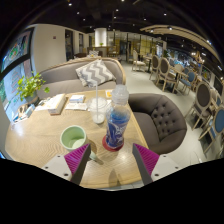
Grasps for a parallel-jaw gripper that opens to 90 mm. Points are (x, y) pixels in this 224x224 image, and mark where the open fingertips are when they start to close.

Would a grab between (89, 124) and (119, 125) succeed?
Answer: No

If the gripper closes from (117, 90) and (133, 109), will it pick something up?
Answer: Yes

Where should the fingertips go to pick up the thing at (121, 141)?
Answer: [[103, 100], [135, 100]]

